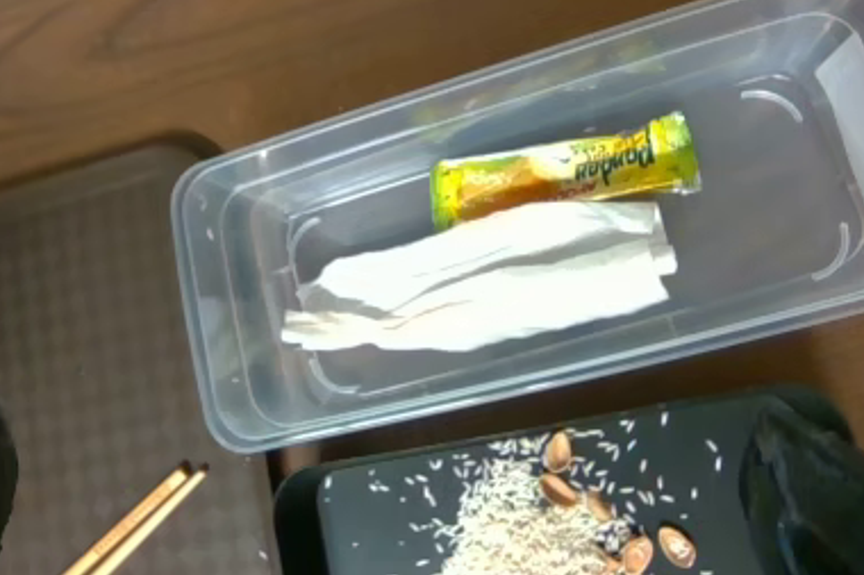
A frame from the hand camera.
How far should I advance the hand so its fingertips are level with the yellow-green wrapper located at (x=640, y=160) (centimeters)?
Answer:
26.8 centimeters
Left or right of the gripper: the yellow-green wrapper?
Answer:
Right
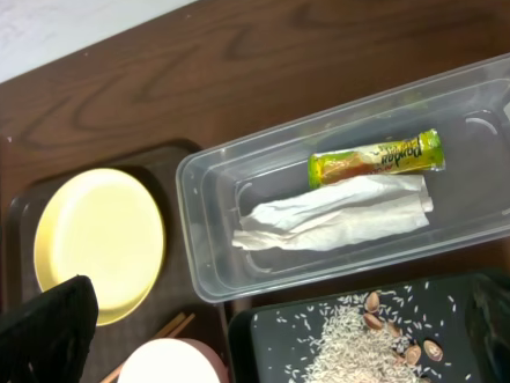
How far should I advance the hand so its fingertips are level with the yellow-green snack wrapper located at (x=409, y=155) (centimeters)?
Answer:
26.7 centimeters
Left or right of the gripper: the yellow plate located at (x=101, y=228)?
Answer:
Left
